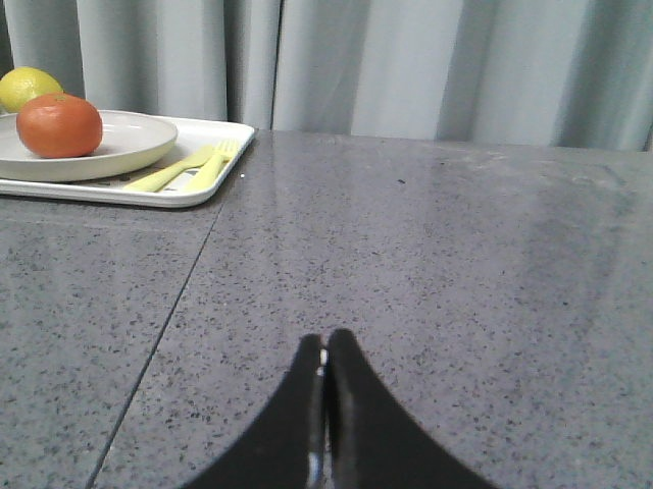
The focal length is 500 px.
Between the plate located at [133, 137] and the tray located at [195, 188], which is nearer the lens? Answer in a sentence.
Of the plate located at [133, 137] and the tray located at [195, 188], the one nearer the lens is the tray.

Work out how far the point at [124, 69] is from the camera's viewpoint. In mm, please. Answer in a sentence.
From where the picture was taken, the point at [124, 69] is about 685 millimetres away.

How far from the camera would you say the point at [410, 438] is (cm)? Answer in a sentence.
In this image, the depth of the point at [410, 438] is roughly 7.2 centimetres.

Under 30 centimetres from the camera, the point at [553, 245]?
no

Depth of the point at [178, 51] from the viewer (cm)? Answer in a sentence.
Looking through the camera, the point at [178, 51] is about 65.9 centimetres away.

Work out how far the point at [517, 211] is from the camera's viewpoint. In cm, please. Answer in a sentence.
The distance from the camera to the point at [517, 211] is 46.7 centimetres.

